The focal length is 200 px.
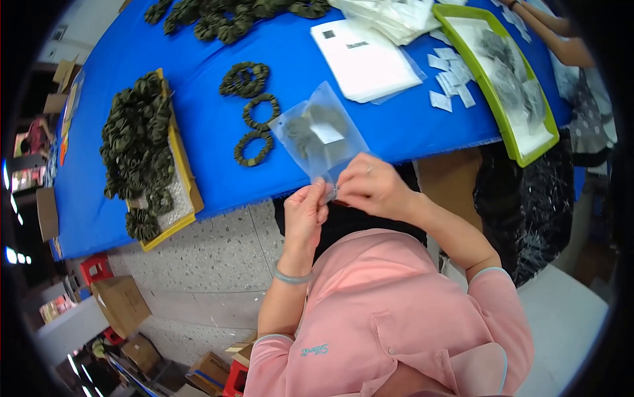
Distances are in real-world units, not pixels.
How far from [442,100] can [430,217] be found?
0.760 ft

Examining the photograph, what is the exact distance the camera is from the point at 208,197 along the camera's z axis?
0.370 m

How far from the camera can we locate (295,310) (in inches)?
12.48

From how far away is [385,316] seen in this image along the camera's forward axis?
0.201 metres

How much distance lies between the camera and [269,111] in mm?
331

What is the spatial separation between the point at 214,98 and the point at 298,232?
12.72 inches

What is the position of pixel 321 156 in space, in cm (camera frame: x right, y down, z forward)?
(0.8, -6.4, 28.9)

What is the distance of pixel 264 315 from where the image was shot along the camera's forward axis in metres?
0.316

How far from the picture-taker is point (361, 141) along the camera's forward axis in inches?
11.78

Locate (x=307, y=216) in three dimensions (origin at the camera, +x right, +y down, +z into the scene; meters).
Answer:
(-0.012, 0.023, 0.295)

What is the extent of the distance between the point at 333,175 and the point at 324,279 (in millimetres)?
186

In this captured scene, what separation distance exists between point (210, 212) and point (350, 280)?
11.98 inches

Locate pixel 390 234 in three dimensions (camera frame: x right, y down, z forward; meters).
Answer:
(0.147, 0.066, 0.374)

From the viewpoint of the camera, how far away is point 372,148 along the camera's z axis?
0.328 m

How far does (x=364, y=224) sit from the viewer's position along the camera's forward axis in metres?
0.596

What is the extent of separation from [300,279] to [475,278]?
295 mm

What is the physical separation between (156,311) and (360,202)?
105.04 inches

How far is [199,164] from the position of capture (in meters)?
0.362

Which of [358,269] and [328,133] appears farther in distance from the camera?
[358,269]
